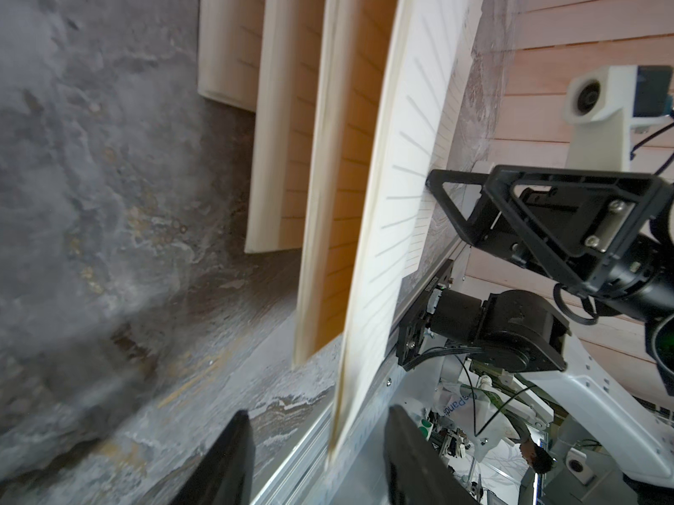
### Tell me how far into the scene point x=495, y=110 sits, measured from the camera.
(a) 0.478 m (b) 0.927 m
(a) 0.478 m

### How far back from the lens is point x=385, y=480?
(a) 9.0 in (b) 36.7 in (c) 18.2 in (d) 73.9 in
(c) 18.2 in

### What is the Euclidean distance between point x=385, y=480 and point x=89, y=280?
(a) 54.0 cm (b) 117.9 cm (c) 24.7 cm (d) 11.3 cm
(a) 54.0 cm

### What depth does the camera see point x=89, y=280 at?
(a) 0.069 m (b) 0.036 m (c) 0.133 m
(a) 0.069 m

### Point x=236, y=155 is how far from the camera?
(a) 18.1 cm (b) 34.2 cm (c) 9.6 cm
(c) 9.6 cm

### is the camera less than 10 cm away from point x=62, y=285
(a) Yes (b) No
(a) Yes

